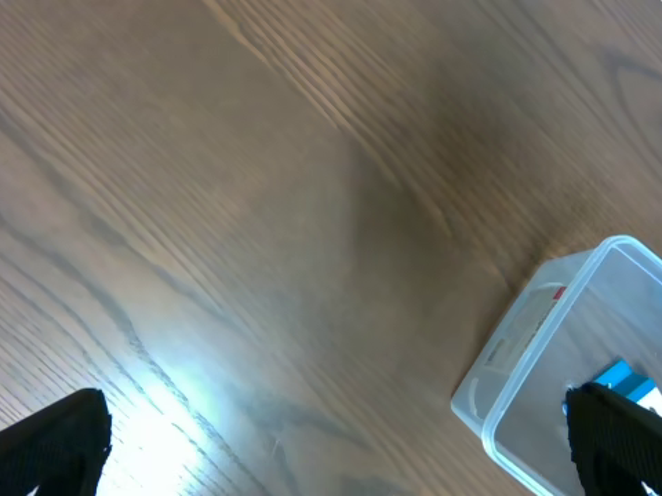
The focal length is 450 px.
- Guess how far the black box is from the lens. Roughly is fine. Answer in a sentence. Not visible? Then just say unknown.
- unknown
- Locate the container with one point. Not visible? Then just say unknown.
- (530, 361)
